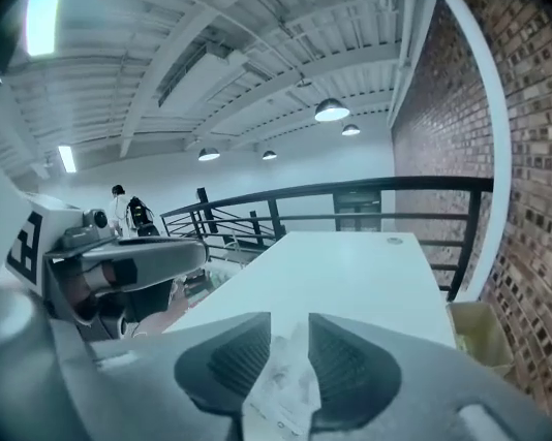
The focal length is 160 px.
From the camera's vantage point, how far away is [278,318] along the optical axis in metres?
0.30

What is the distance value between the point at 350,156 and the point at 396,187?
5.09 meters

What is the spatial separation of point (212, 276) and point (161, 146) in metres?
4.11

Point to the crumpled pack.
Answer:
(284, 379)

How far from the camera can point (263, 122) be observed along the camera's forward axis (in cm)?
454.4

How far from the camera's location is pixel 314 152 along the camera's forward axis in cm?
563.1

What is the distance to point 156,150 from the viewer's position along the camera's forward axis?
11.899 feet

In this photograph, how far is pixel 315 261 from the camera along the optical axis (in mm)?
503

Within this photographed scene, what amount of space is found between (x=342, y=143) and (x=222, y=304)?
236.66 inches

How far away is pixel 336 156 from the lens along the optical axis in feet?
17.21

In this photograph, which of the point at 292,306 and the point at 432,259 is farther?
the point at 432,259

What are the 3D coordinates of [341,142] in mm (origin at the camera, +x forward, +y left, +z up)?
(5001, -2250, 2818)

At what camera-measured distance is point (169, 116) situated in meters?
2.71

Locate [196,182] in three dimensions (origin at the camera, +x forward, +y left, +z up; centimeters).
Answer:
(467.7, 247.3, 121.8)

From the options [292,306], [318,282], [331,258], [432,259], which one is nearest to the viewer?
[292,306]

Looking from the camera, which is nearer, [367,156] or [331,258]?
[331,258]

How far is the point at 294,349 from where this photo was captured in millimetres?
225

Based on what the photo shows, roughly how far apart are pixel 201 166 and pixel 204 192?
5.377 ft
